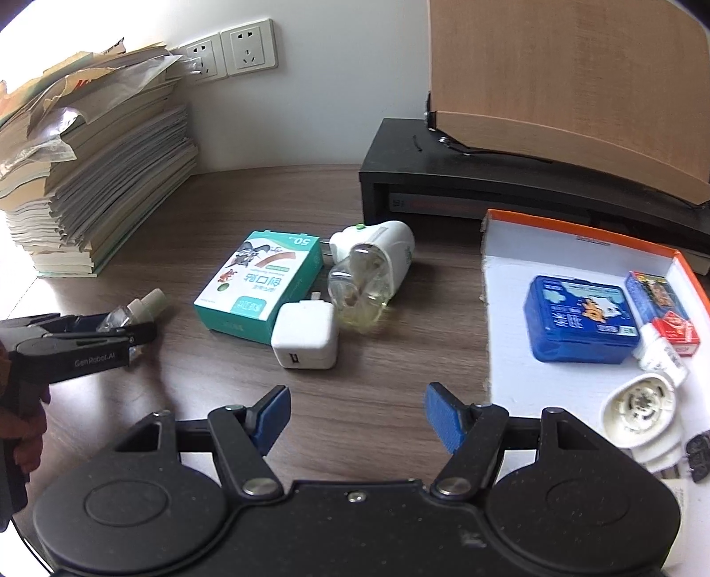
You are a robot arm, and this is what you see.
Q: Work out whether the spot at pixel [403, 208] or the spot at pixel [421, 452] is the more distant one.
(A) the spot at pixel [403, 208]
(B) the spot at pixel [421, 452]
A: (A)
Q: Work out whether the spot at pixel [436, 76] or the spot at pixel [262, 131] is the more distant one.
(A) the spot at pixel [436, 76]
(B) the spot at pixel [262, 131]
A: (B)
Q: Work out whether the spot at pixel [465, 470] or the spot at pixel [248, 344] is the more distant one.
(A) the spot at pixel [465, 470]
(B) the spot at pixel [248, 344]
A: (B)
